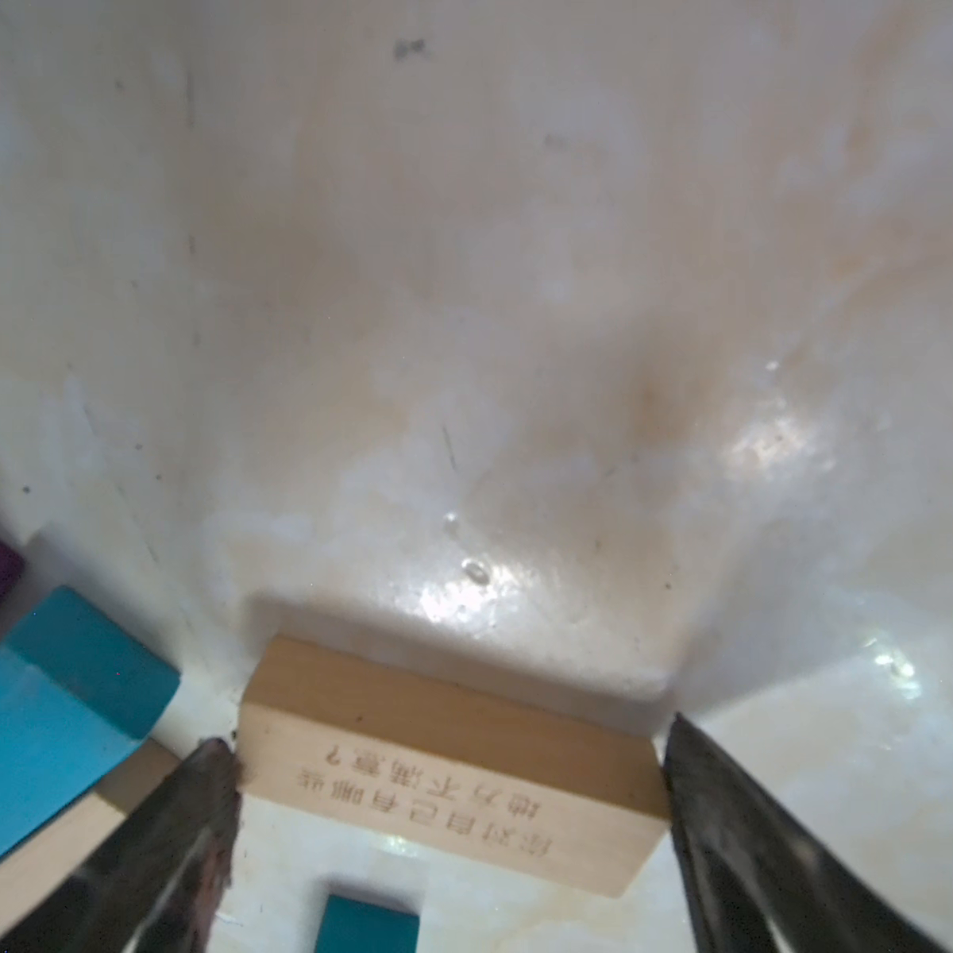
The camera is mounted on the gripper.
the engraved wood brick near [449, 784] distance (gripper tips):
0.005 metres
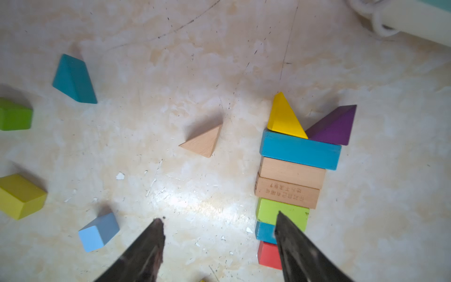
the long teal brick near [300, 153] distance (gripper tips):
0.138 metres
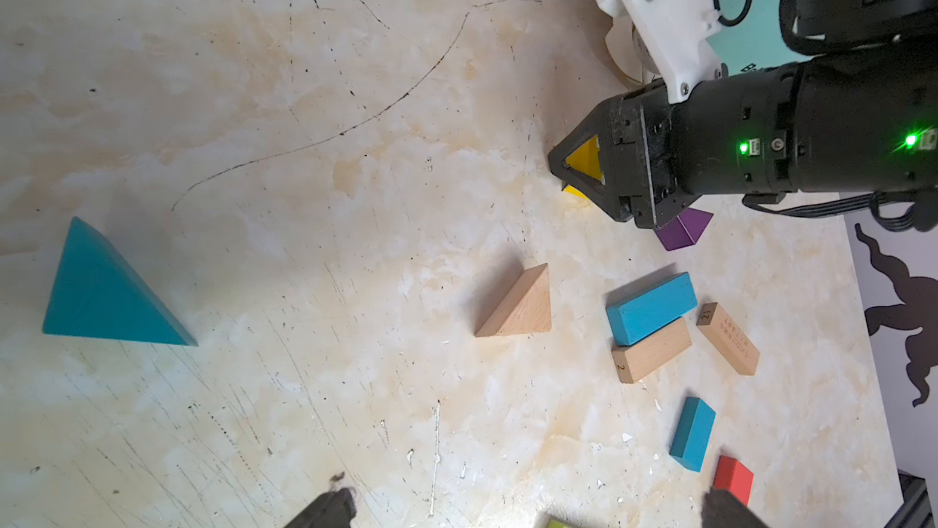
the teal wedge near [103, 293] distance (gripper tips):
0.167 metres
